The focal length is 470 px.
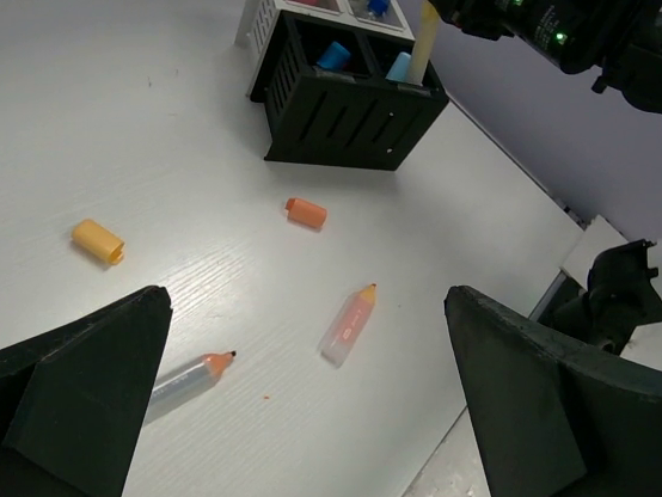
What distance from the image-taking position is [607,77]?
365 mm

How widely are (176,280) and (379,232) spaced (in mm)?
247

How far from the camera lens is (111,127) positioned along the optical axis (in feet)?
1.584

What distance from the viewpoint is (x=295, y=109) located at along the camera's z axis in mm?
489

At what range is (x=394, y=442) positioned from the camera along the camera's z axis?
431 mm

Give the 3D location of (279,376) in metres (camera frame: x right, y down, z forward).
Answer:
(-0.047, 0.115, 0.418)

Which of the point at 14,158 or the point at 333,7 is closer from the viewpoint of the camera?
the point at 14,158

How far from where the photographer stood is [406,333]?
50.1cm

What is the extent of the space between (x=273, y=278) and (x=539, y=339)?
38.4cm

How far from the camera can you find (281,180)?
541mm

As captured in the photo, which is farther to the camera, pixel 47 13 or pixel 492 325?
pixel 47 13

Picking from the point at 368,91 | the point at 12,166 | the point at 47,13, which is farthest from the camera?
the point at 47,13

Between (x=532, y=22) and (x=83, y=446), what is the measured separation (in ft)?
1.380

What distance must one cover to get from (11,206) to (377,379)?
36.6 centimetres

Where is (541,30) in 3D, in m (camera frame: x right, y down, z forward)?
(0.169, -0.175, 0.372)

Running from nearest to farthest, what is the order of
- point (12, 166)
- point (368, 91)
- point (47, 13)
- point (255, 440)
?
point (255, 440) < point (12, 166) < point (368, 91) < point (47, 13)

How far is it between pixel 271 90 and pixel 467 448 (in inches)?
17.55

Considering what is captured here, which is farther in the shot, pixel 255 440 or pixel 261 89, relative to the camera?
pixel 261 89

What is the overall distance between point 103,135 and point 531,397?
1.606 feet

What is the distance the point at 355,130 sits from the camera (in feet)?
1.778

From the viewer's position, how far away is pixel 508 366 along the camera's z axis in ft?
0.341

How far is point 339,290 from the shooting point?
494mm

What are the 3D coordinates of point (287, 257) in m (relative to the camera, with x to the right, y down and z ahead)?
(-0.046, 0.009, 0.489)
